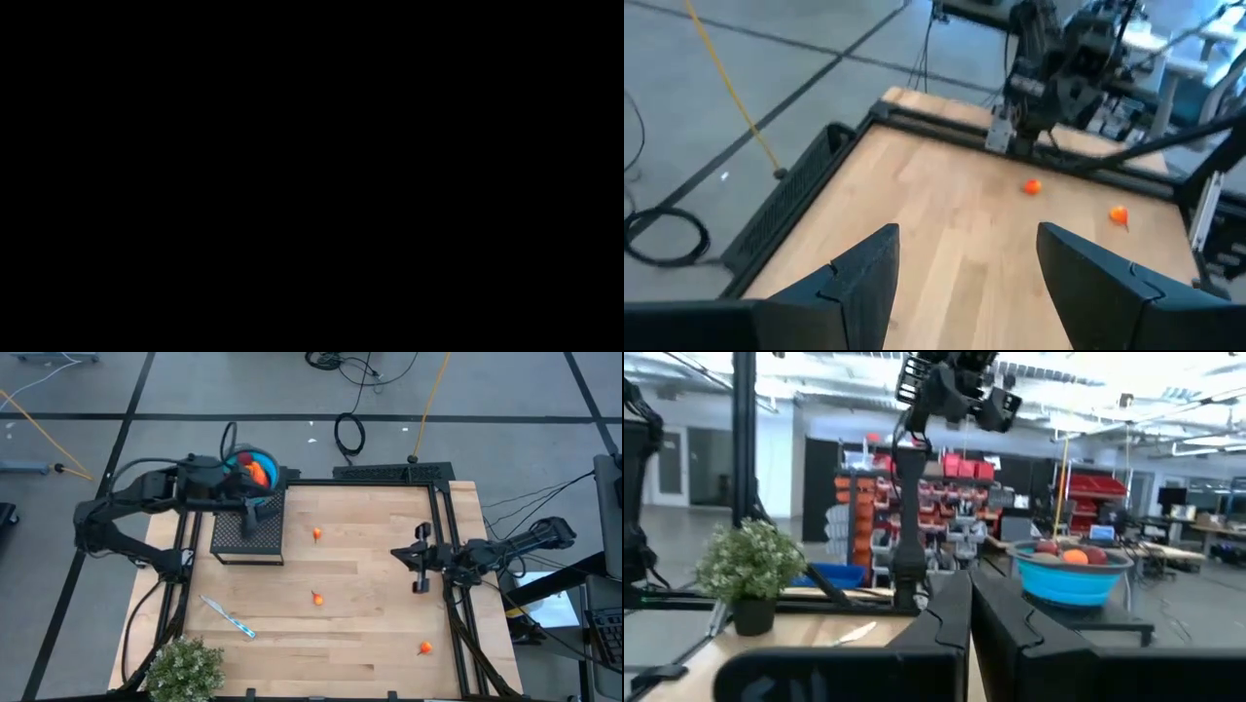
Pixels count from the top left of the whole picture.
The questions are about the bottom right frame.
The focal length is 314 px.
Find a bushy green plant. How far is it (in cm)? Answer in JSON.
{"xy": [751, 560], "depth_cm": 54.8}
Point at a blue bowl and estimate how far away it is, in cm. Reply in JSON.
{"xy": [1071, 574], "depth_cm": 47.0}
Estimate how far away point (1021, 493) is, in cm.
511.7
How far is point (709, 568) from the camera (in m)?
0.526
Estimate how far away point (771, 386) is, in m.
4.410
